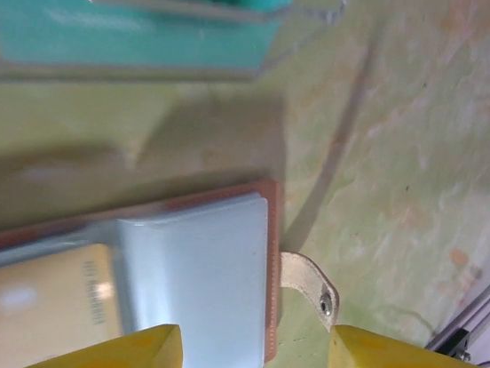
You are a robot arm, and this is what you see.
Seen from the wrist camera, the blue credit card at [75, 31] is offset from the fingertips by 4.8 cm left.
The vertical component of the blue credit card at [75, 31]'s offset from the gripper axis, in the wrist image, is 6.9 cm up.
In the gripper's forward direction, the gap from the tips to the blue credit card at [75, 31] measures 3.4 cm.
